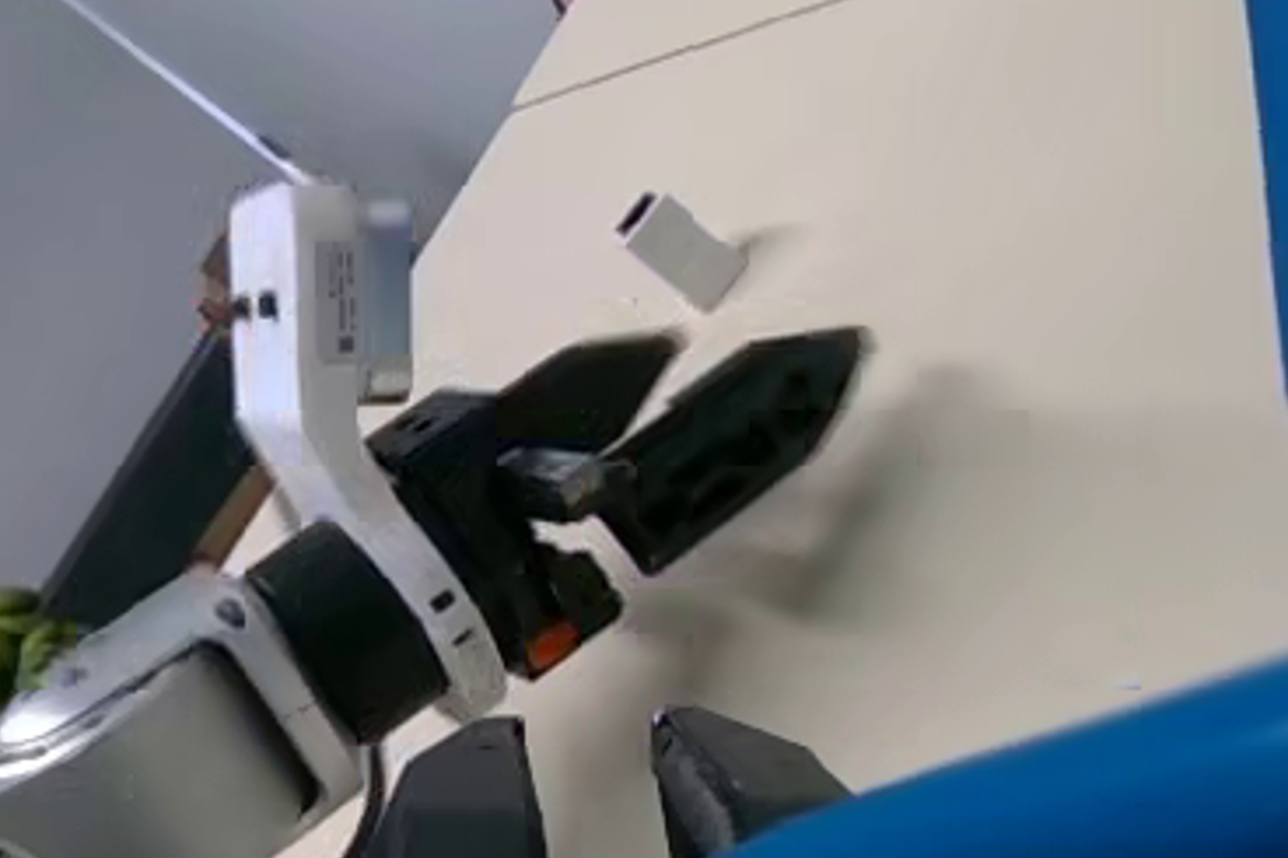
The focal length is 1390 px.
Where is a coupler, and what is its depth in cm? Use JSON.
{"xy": [684, 246], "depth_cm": 38.5}
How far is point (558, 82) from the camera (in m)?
0.636
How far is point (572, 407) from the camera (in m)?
0.310
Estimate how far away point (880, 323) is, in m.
0.315
